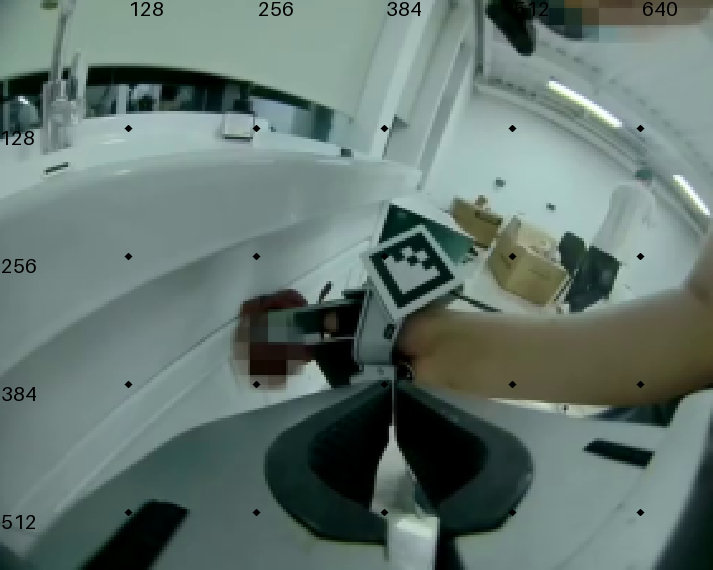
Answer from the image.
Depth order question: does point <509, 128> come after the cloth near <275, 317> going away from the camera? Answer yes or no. Yes.
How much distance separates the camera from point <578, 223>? Estimated at 2.90 m.
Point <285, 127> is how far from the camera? About 1.28 m from the camera.
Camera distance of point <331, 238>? Close to 0.29 m.
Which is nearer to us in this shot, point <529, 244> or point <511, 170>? It looks like point <529, 244> is nearer.
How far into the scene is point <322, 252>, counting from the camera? The camera is 0.29 m from point <322, 252>.
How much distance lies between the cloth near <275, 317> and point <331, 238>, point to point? About 0.14 m, straight-line.
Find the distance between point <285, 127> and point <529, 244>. I'd say 2.48 m.
